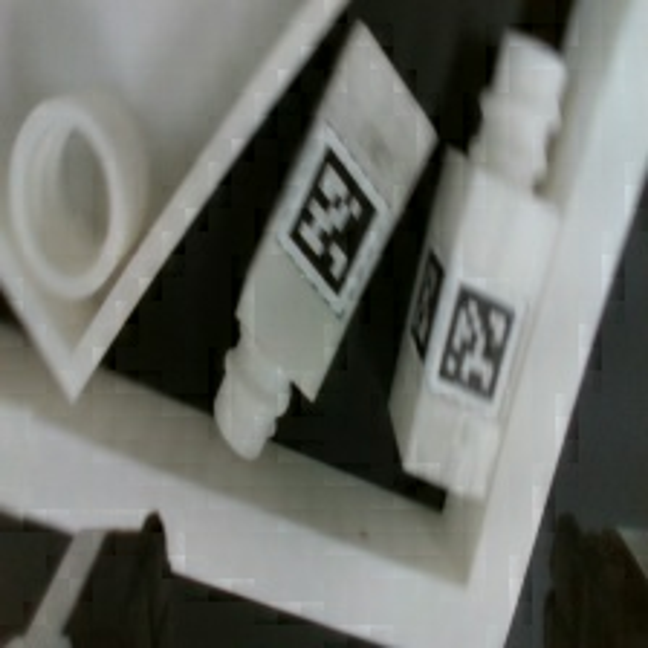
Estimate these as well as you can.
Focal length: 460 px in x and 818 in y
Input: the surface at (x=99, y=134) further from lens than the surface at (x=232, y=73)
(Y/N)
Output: N
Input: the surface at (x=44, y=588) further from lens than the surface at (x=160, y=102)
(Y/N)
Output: Y
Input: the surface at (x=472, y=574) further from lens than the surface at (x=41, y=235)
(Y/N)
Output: Y
